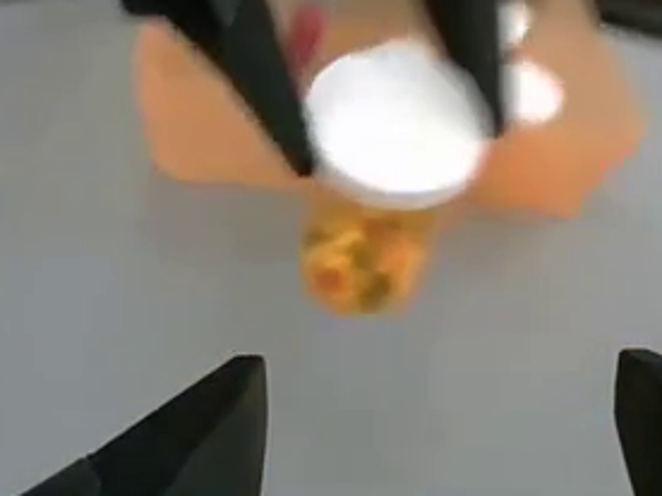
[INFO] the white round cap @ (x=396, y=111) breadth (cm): 4.3
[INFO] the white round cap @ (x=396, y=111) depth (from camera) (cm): 18.3
